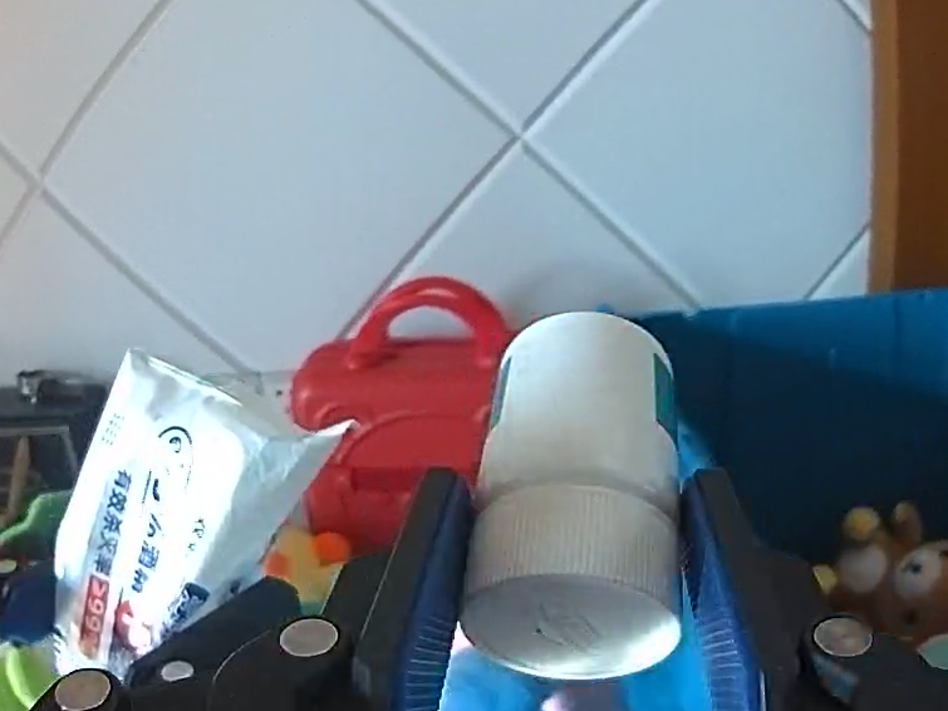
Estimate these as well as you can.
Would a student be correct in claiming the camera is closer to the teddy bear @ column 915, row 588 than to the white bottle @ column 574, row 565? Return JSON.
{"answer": "no"}
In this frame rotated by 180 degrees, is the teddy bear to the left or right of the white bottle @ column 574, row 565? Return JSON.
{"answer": "left"}
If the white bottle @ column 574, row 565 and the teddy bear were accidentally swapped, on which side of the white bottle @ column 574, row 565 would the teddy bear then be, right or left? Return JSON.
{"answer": "left"}
